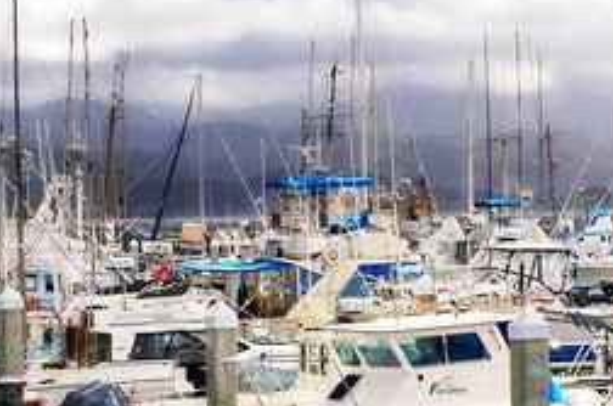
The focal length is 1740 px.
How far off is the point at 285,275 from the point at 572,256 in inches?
612

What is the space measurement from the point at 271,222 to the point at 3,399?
3135cm

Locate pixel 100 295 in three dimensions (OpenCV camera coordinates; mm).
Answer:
(-6059, 2725, 51301)

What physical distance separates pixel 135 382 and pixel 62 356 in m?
3.51

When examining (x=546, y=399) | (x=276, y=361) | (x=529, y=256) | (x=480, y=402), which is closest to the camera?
(x=546, y=399)

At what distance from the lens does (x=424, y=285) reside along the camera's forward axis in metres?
41.7

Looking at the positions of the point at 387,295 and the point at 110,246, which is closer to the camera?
the point at 387,295

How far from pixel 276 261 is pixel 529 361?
89.6ft

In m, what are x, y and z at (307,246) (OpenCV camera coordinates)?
(0.04, 1.34, 53.45)

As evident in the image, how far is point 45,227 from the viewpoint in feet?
181

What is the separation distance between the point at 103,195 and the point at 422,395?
4565 centimetres

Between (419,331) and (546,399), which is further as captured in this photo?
(419,331)

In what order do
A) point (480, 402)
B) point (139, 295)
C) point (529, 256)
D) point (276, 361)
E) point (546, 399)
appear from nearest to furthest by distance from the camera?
1. point (546, 399)
2. point (480, 402)
3. point (276, 361)
4. point (139, 295)
5. point (529, 256)

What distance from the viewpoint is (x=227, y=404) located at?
32787 millimetres

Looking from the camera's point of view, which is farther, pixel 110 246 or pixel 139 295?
pixel 110 246

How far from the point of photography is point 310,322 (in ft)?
129

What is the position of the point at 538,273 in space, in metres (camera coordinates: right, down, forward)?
(8.02, 2.44, 60.22)

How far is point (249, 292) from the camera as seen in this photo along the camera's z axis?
54.1 metres

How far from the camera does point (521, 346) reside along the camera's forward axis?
25.2 m

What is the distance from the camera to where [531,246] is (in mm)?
53546

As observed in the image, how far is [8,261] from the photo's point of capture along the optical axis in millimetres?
53360

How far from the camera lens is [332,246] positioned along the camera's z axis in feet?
162

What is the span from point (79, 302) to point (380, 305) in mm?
11999
